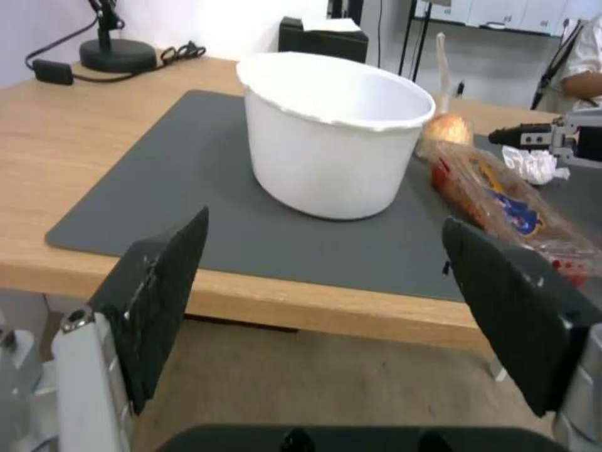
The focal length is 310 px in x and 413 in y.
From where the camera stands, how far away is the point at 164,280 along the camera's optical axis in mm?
91

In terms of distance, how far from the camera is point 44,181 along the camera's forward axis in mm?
331

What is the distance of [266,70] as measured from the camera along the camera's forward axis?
42.8 centimetres

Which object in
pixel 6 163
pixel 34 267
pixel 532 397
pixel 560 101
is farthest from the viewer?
pixel 560 101

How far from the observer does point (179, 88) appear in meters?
0.60

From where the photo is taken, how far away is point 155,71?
0.66 metres

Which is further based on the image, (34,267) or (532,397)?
(34,267)

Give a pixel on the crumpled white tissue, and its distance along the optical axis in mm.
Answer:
(530,164), 468 mm

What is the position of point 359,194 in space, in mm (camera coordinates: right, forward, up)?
(60, 320, 25)

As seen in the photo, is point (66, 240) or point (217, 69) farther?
point (217, 69)

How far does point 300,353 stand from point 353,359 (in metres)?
0.21

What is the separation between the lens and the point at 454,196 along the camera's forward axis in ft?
1.25

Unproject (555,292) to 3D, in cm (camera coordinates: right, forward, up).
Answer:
(6.6, 7.8, -1.3)

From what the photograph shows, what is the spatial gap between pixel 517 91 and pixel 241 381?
3.30m

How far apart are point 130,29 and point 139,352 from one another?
3.107ft

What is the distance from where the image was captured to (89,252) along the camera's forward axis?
265mm

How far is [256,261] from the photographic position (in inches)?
11.04

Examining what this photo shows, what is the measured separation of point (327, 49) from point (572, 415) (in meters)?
0.69
